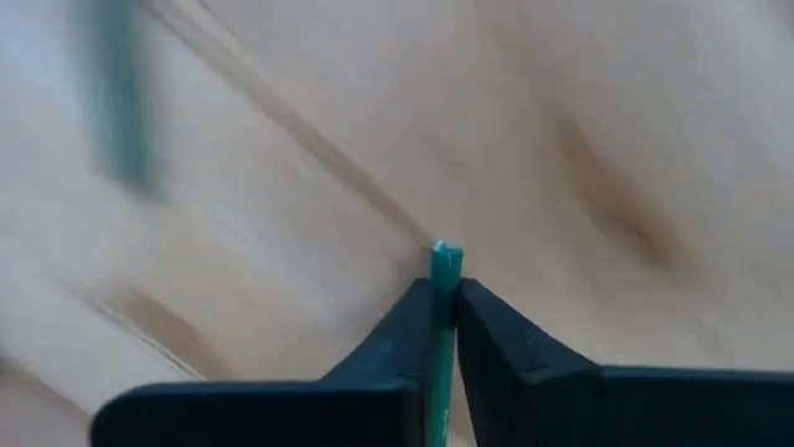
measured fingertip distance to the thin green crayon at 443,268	0.008 m
